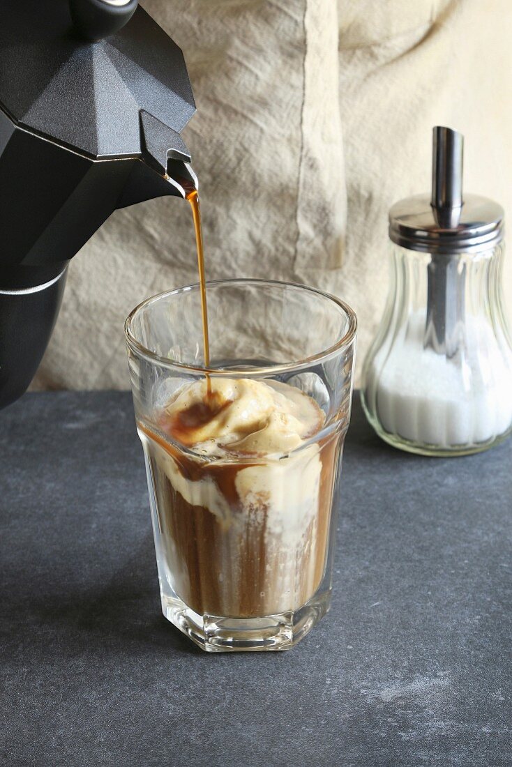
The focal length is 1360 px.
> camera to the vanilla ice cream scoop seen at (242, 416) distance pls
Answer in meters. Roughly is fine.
That's 0.53 meters.
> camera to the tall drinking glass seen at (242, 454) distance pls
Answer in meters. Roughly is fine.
That's 0.52 meters.
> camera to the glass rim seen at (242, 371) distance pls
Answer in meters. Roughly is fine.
That's 0.50 meters.
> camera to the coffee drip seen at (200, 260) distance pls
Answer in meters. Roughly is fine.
That's 0.54 meters.
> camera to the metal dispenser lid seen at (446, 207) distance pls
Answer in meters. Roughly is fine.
That's 0.67 meters.
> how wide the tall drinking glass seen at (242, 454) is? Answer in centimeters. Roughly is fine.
8 centimeters wide.
